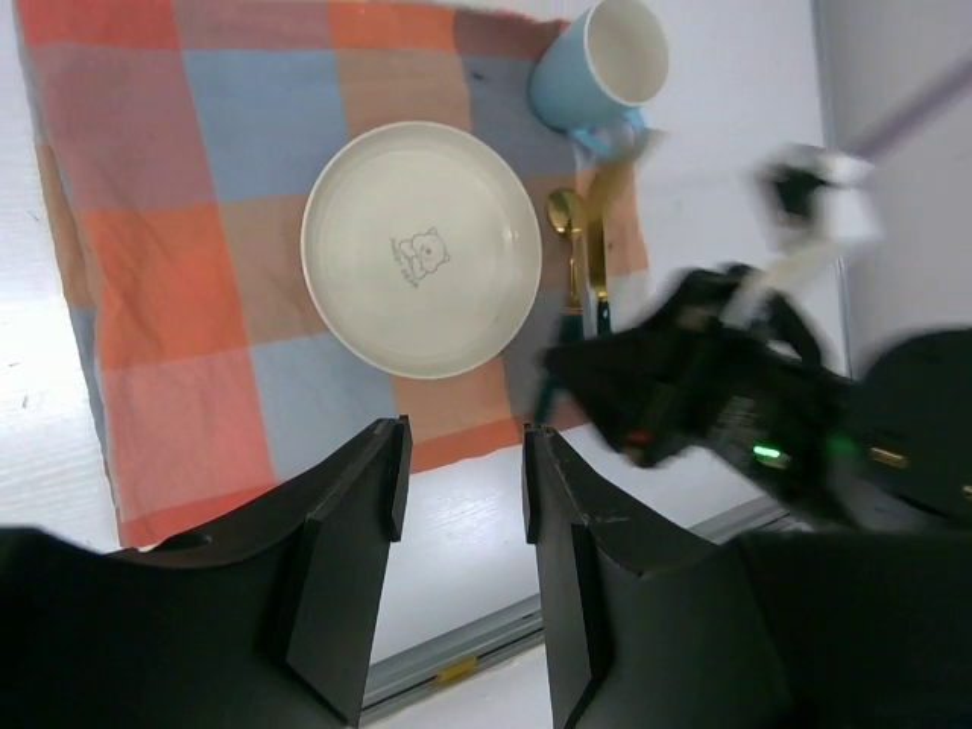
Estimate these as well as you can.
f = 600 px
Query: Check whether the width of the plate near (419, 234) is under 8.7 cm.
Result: no
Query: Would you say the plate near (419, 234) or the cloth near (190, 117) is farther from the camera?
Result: Farther: the plate
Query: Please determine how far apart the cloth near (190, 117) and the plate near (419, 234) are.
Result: My estimate is 180 mm.
